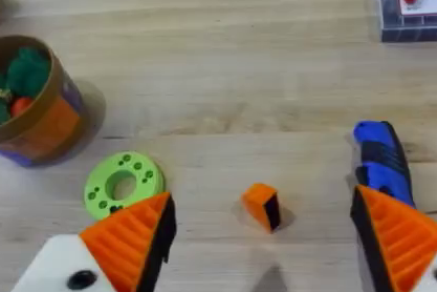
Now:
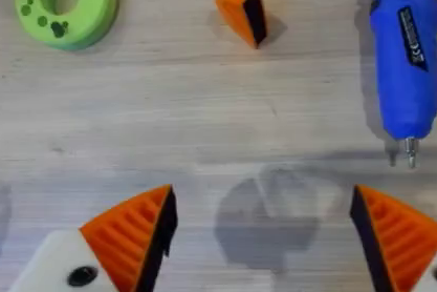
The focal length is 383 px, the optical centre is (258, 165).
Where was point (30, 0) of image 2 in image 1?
[97, 188]
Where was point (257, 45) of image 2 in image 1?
[272, 231]
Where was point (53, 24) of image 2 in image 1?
[112, 207]
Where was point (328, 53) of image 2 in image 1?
[330, 239]
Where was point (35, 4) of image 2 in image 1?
[100, 192]
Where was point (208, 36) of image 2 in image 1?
[232, 221]
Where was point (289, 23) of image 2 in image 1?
[298, 214]
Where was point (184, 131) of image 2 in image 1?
out of view
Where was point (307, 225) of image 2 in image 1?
out of view
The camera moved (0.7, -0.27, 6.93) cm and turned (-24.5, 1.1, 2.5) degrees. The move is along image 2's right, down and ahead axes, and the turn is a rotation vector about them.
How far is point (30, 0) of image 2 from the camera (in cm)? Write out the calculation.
In image 1: (97, 188)
Lens distortion: small
With the camera's turn undone = (97, 188) rotated by (24.5, -1.1, -2.5) degrees = (75, 25)
Disparity in x = 75 - 30 = 45 px
Pixels from centre = 75 - 258 = -183 px
Depth = (focal length · move right - pixels from centre · move ahead) / disparity = (383 · 0.7 - (-183) · 6.93) / 45 = (268.1 - (-1268.19)) / 45 = 1536.29 / 45 = 34.1 cm
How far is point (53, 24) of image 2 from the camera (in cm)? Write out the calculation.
In image 1: (112, 207)
Lens distortion: small
With the camera's turn undone = (112, 207) rotated by (24.5, -1.1, -2.5) degrees = (95, 46)
Disparity in x = 95 - 53 = 42 px
Pixels from centre = 95 - 258 = -163 px
Depth = (focal length · move right - pixels from centre · move ahead) / disparity = (383 · 0.7 - (-163) · 6.93) / 42 = (268.1 - (-1129.59)) / 42 = 1397.69 / 42 = 33.3 cm
